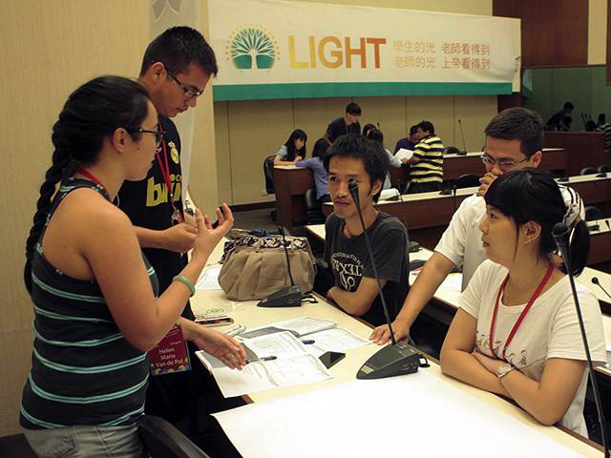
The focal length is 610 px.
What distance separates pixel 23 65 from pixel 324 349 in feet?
6.16

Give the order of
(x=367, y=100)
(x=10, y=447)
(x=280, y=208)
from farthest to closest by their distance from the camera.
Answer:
1. (x=367, y=100)
2. (x=280, y=208)
3. (x=10, y=447)

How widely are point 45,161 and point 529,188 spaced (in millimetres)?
2136

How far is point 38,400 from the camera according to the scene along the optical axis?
1167mm

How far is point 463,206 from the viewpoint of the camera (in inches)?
86.4

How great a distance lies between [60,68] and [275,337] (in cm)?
170

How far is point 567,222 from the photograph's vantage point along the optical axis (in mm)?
1382

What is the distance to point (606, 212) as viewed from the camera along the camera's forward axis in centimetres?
682

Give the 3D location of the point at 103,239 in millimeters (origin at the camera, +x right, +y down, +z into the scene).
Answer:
(-354, 18, 1075)

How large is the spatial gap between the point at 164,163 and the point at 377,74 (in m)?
7.90

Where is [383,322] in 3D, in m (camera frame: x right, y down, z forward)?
(0.29, 0.35, 2.25)

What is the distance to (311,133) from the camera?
960cm

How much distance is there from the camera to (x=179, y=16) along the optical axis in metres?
2.38

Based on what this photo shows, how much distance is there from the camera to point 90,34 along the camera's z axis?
2873 millimetres

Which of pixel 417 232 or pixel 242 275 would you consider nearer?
pixel 242 275

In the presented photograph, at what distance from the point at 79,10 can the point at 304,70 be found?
19.8ft

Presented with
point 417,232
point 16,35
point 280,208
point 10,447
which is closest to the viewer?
point 10,447

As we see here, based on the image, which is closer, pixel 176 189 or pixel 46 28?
pixel 176 189

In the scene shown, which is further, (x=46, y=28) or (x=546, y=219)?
(x=46, y=28)

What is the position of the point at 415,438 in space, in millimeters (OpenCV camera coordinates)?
(231, 439, 1284)

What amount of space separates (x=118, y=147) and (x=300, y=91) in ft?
25.3

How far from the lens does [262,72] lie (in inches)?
327

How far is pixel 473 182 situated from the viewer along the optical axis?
691 centimetres
